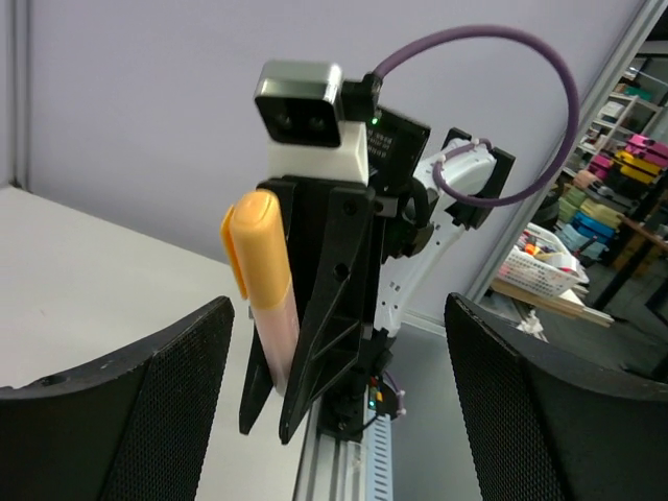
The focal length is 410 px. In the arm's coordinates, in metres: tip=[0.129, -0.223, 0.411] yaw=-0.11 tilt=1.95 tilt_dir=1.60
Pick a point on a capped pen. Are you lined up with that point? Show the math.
Capped pen: at (258, 255)
Spot straight below the gripper: (287, 423)
Error right in the picture ≈ -0.031 m
Error up in the picture ≈ 0.000 m
Picture right, in the arm's axes = (cos(yaw), sin(yaw)) = (cos(-0.11), sin(-0.11)) = (0.994, -0.110)
Picture up, in the arm's axes = (-sin(yaw), cos(yaw)) = (0.110, 0.994)
Move = error right × picture right + error up × picture up = -0.031 × (0.994, -0.110) + 0.000 × (0.110, 0.994) = (-0.031, 0.003) m
Goal = tip + move = (0.129, -0.223) + (-0.031, 0.003) = (0.098, -0.220) m
Length of the move = √((-0.031)² + 0.003²) = 0.031 m
Lined up (within 0.02 m)? 0.031 ≥ 0.02, so no
